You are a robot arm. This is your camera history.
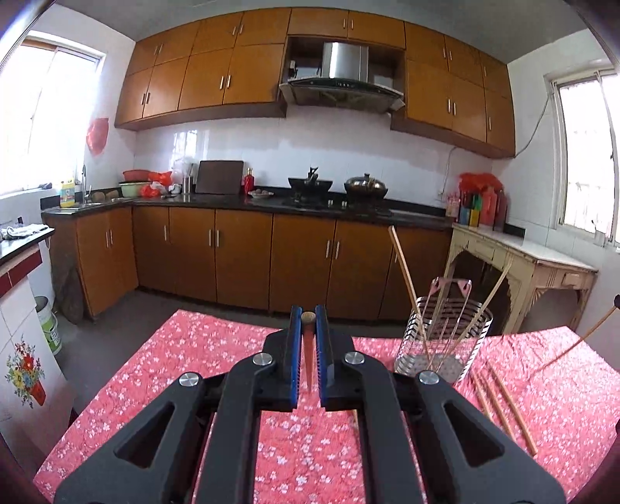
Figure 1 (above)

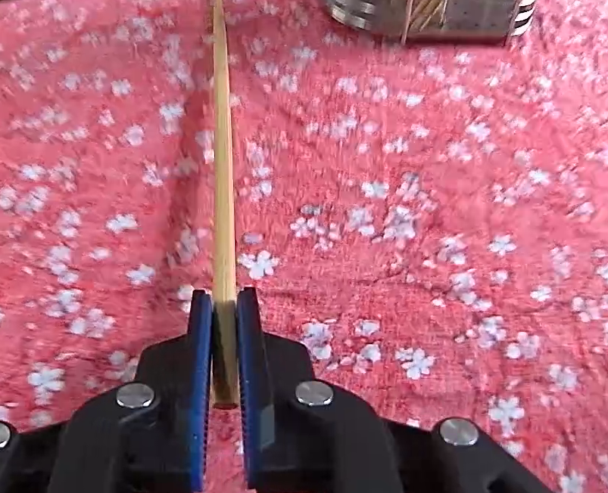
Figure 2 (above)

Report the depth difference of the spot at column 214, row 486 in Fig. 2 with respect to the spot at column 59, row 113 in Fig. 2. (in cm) -8 cm.
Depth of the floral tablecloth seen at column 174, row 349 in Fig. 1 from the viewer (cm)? 33 cm.
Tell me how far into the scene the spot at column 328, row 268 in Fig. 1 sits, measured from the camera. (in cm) 143 cm.
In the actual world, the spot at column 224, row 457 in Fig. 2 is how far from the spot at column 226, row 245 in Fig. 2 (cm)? 6 cm.
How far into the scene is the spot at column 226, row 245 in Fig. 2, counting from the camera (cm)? 13 cm.
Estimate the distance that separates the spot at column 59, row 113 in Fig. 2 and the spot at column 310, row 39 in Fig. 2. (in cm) 13 cm.
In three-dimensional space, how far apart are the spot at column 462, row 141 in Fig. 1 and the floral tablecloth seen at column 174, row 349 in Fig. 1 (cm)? 213 cm.
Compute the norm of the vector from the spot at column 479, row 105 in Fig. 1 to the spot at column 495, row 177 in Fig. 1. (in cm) 67 cm.
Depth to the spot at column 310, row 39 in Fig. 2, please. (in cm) 23 cm.
